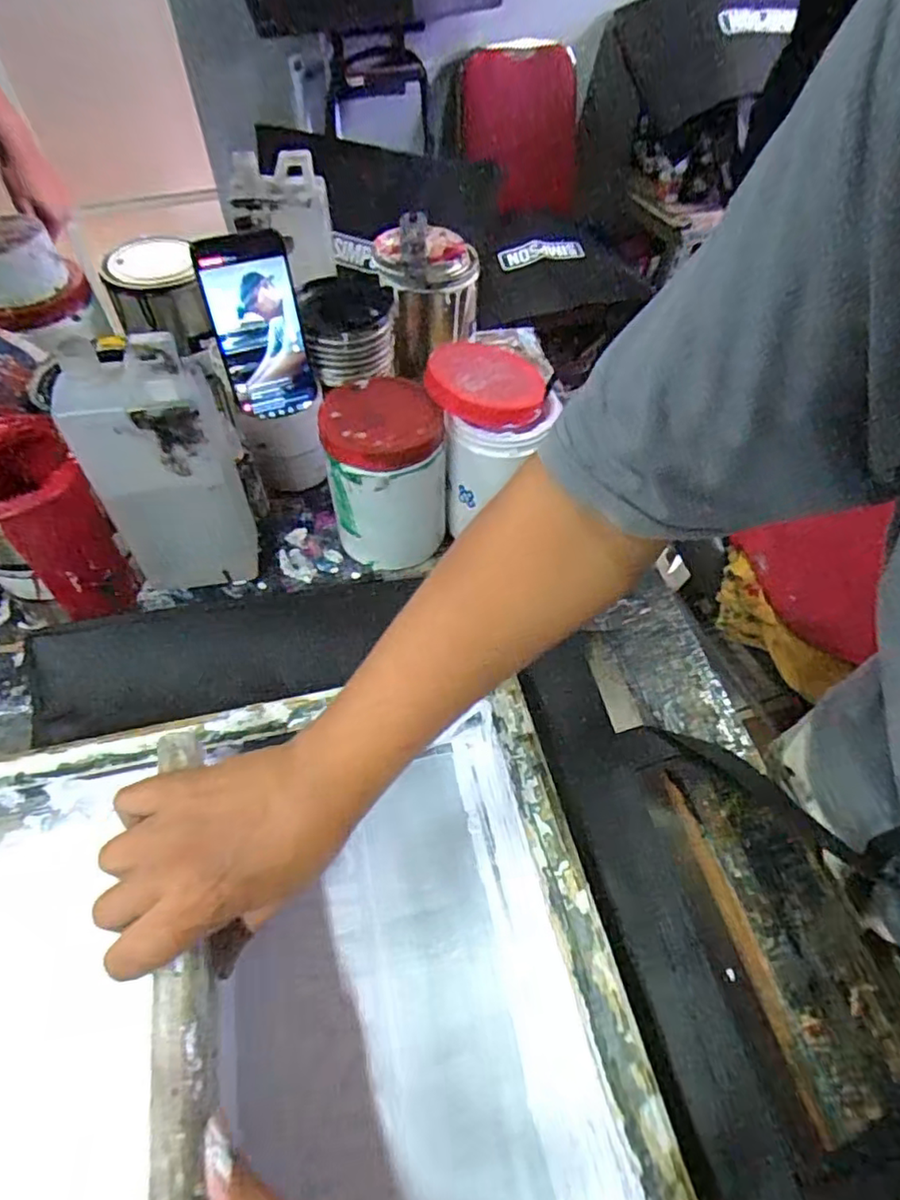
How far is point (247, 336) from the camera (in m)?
0.543
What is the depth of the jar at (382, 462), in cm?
54.3
